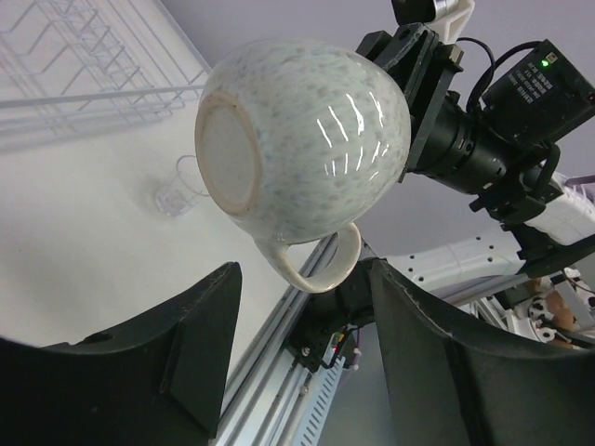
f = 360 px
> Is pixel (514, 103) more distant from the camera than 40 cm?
No.
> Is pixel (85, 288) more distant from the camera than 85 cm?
No.
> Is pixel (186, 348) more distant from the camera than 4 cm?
Yes.
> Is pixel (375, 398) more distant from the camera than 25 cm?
Yes.
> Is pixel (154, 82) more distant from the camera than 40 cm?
Yes.
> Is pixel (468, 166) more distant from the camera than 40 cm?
No.
